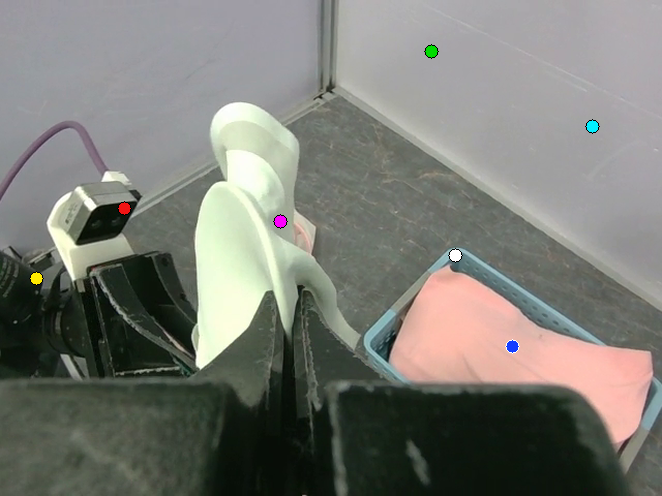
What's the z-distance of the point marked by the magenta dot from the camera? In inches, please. 5.8 inches
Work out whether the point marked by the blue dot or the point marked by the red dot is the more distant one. the point marked by the blue dot
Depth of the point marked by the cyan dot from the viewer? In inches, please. 25.7 inches
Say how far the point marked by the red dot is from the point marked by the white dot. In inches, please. 18.3 inches
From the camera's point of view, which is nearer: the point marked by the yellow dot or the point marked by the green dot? the point marked by the yellow dot
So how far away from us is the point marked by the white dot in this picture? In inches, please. 25.4 inches
